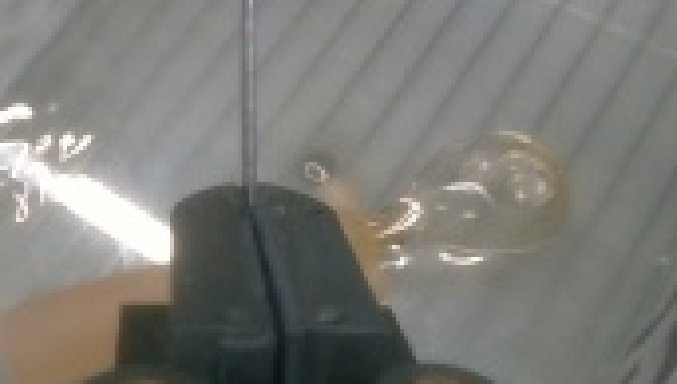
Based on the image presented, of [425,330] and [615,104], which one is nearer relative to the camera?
[425,330]

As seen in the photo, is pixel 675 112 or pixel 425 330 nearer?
pixel 425 330

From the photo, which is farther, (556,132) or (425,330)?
(556,132)

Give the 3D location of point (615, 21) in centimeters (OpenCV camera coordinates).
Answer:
(6.5, -4.1, 22.4)

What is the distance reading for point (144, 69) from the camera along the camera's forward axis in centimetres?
20.5

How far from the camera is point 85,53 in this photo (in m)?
0.204

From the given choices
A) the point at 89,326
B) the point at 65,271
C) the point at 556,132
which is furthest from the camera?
the point at 556,132

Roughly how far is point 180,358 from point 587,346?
134mm

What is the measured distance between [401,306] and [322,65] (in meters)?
0.061

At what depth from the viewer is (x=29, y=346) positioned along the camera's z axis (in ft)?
0.532

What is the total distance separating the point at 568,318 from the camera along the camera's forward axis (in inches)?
7.66

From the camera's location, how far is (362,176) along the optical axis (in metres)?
0.201

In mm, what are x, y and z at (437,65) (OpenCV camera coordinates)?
(22, -30, 214)

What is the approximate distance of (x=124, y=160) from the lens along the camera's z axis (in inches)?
7.69

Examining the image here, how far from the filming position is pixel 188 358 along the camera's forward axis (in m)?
0.076

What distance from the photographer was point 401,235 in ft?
0.646

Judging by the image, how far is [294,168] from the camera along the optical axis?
20.0cm

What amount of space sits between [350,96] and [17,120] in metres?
0.079

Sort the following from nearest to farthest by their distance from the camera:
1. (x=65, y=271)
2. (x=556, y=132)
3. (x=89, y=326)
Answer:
1. (x=89, y=326)
2. (x=65, y=271)
3. (x=556, y=132)

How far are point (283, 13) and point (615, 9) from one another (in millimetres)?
80

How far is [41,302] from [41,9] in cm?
7.4

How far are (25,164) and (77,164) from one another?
0.040 ft

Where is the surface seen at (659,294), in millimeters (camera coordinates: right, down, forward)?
(66, 22, 198)
